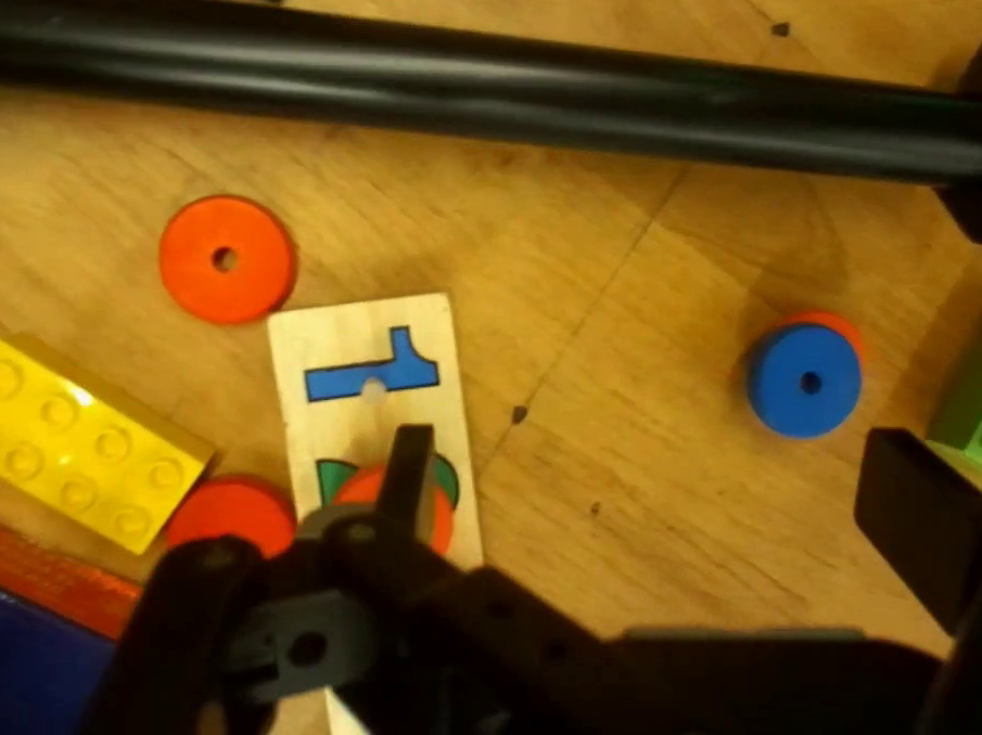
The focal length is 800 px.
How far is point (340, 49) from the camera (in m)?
0.191
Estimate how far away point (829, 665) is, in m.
0.091
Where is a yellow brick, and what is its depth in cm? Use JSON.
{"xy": [42, 422], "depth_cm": 20.7}
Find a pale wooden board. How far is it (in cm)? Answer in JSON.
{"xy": [331, 335], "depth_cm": 22.8}
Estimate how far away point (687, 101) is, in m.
0.201
